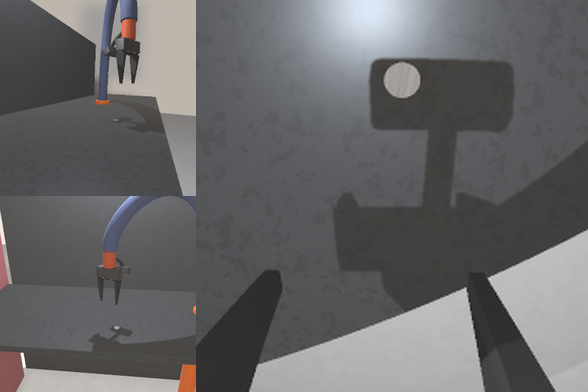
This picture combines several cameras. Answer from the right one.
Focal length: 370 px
depth from camera for pixel x=542, y=348
[inches] A rough figure will do.
About 52 inches
For this photo, is the coin at x=402, y=80 or pixel x=425, y=389 closer to the camera?
The coin at x=402, y=80
Out of pixel x=359, y=211 and pixel x=228, y=77, which is closer in?
Pixel x=228, y=77
Identify whichever of pixel x=417, y=156 and pixel x=391, y=321 lies farther from the camera.
Pixel x=391, y=321
camera to pixel x=231, y=14 distance pls
[inches] A rough figure will do.
About 8 inches
How far does the coin at x=402, y=80 sit from pixel x=417, y=156 (inches)? A rough figure will do.
About 2 inches
